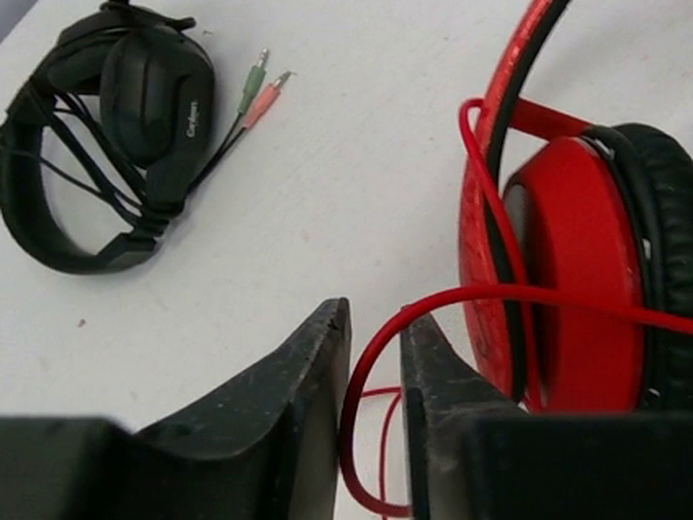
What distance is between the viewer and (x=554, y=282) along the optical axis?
15.1cm

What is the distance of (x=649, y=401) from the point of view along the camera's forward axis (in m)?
0.144

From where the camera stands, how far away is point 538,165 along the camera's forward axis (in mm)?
164

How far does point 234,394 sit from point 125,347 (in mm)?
396

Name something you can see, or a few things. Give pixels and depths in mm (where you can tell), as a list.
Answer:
- red ear cup (581,255): 146 mm
- thin red cable (638,318)

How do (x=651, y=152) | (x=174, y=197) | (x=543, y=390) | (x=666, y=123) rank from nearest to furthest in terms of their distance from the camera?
(x=651, y=152), (x=543, y=390), (x=666, y=123), (x=174, y=197)

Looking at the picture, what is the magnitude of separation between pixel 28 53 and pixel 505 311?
0.546m

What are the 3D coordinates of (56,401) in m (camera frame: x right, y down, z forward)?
(-0.211, 0.103, 0.487)

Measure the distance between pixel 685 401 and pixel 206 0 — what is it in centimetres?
43.6

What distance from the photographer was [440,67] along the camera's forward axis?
374mm

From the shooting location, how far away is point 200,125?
1.367 ft

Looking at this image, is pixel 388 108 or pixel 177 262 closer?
pixel 388 108

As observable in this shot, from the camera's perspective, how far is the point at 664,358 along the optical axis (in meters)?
0.139

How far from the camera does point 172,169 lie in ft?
1.358

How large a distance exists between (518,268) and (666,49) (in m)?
0.224

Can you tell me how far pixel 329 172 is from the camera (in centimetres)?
40.1

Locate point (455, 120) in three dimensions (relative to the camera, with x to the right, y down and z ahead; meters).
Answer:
(0.063, -0.081, 0.365)

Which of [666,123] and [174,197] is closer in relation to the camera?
[666,123]
